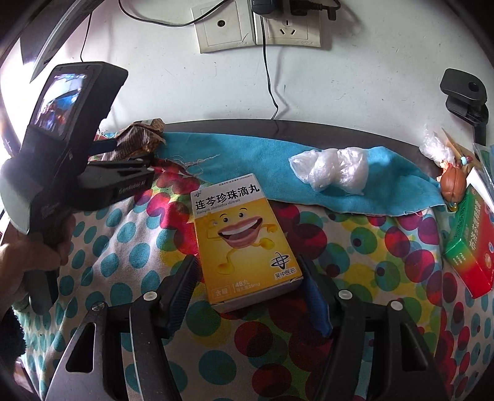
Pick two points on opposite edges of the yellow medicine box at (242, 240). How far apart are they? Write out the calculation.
Real size ≈ 4.8 cm
Opposite edges: (199, 254), (281, 229)
Apparent size = √((281 - 199)² + (254 - 229)²) = 86 px
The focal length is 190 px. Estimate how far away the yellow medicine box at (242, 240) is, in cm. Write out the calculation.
Depth = focal length · real size / apparent size = 190 · 4.8 / 86 = 10.6 cm
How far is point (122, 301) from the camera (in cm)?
11.3
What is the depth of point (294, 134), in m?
0.232
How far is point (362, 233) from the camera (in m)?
0.126
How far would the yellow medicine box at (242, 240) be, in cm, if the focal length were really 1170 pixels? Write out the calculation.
Depth = focal length · real size / apparent size = 1170 · 4.8 / 86 = 65.3 cm
